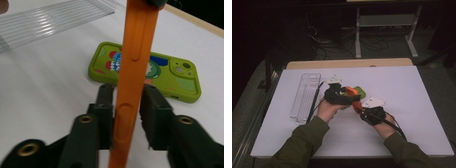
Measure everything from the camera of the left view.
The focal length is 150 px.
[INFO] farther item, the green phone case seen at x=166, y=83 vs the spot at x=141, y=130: the green phone case seen at x=166, y=83
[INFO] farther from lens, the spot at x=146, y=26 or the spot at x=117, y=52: the spot at x=117, y=52
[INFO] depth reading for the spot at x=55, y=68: 21.0cm
